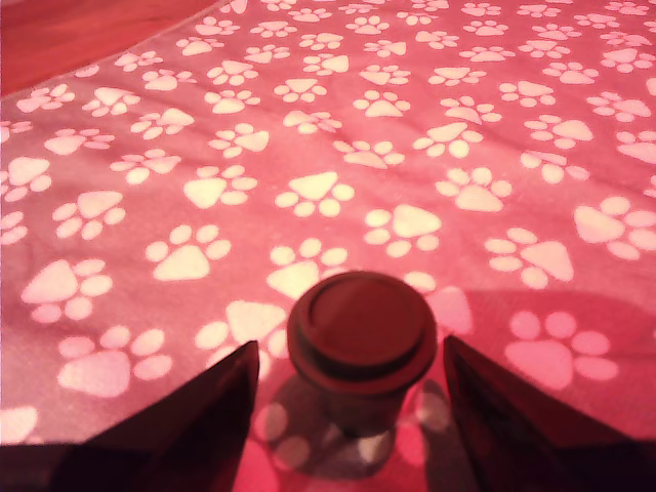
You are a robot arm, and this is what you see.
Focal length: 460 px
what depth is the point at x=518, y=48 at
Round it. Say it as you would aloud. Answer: thirty-two centimetres
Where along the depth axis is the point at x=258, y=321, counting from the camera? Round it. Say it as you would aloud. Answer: sixteen centimetres
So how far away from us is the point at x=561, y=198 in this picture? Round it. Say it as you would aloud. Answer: twenty centimetres
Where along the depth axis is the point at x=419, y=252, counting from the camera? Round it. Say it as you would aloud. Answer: eighteen centimetres
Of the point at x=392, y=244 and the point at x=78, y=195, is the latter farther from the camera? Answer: yes
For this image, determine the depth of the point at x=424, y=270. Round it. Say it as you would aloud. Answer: seventeen centimetres
